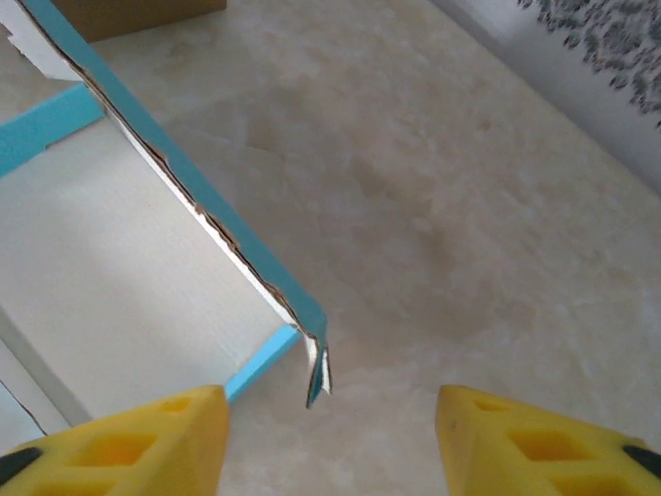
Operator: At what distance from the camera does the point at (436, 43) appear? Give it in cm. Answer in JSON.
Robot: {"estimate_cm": 39.4}
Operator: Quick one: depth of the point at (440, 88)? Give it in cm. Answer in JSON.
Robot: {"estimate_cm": 37.7}
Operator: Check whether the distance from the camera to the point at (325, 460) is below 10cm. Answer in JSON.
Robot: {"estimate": false}
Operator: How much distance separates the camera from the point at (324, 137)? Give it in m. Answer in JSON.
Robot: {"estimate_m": 0.327}
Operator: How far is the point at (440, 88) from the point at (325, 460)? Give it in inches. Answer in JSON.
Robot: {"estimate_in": 12.8}
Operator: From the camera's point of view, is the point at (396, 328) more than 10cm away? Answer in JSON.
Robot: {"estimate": true}
